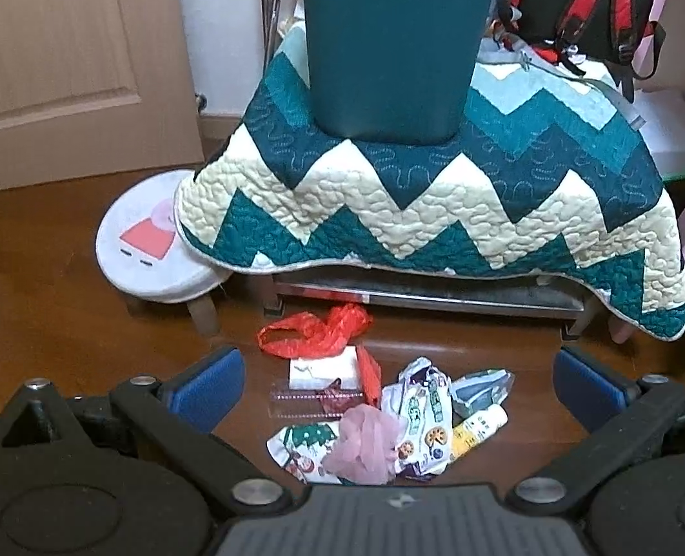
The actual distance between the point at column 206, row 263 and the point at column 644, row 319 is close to 71.3 centimeters.
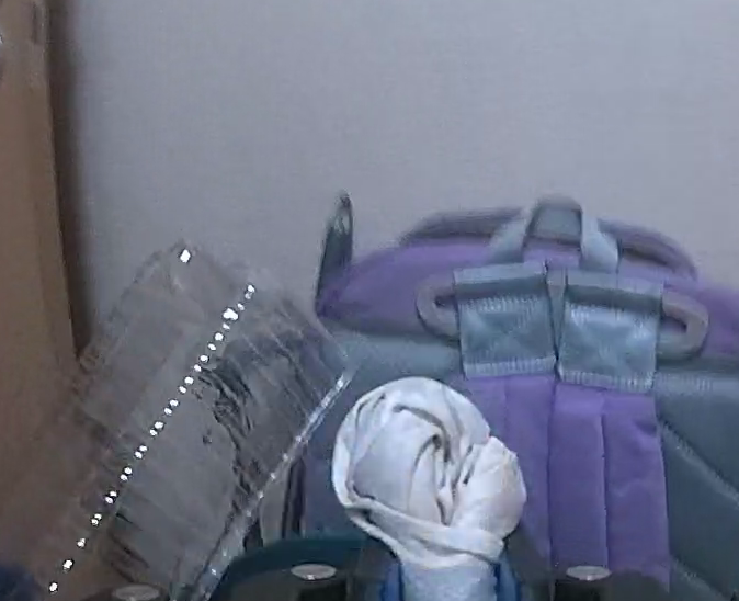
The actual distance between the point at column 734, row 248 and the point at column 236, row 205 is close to 40.2 centimeters.
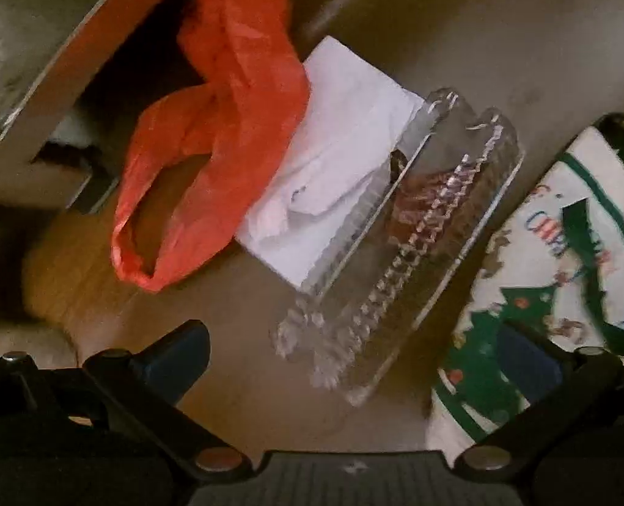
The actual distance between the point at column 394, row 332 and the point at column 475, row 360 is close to 4.3 centimeters.
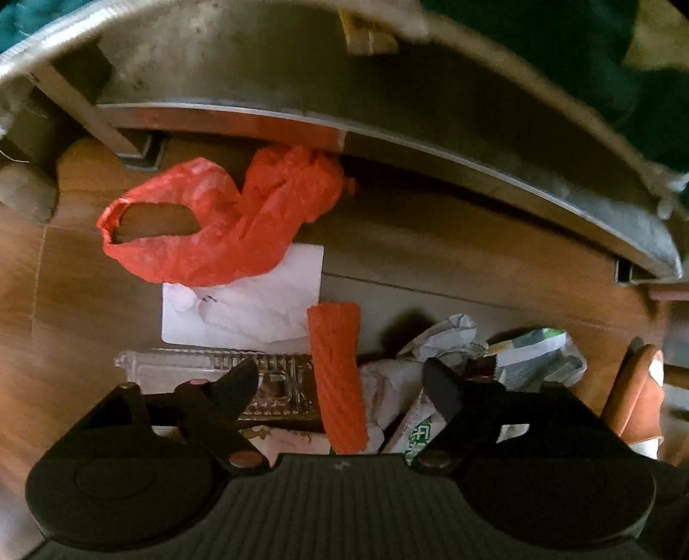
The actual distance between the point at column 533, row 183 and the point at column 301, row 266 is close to 18.1 centimeters.
